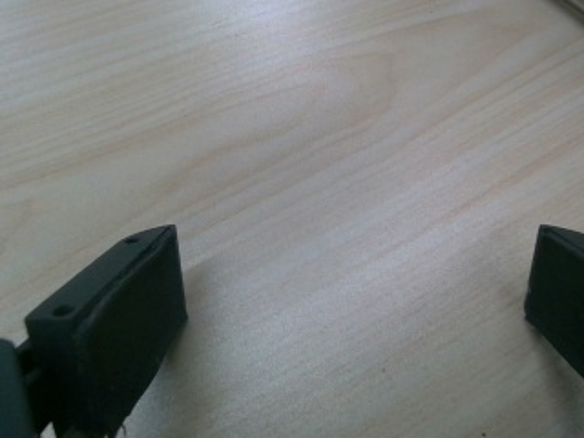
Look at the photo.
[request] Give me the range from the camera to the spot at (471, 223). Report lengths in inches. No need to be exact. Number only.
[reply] 4
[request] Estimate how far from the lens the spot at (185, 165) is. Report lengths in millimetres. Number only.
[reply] 124
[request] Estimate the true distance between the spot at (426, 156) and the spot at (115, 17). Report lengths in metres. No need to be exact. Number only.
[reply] 0.13
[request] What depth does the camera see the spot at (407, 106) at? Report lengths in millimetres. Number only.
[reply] 130
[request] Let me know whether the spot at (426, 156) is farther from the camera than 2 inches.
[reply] Yes.
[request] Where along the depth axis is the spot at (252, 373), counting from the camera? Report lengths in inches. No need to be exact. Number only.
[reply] 4
